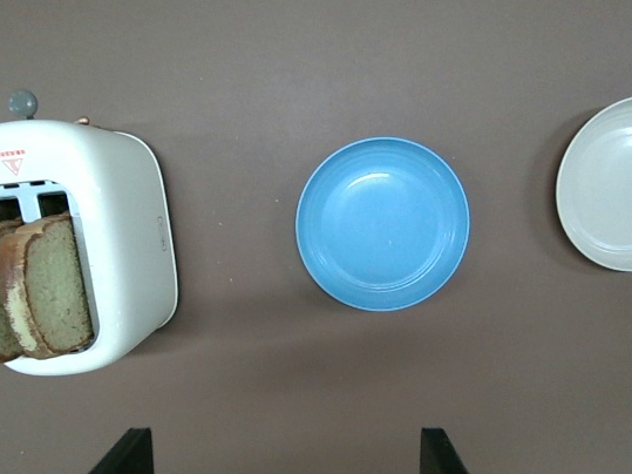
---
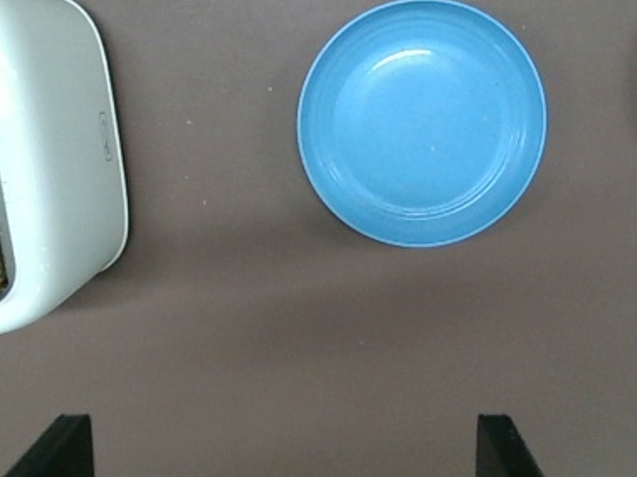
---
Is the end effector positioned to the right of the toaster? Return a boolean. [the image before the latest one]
true

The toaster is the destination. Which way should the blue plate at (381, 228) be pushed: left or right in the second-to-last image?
left

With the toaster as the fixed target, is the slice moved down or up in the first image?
up

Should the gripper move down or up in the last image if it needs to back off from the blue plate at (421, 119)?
down

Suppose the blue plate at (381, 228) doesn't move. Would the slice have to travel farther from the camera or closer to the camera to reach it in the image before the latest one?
farther

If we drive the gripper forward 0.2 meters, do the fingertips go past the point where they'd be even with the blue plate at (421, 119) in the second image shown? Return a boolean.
false

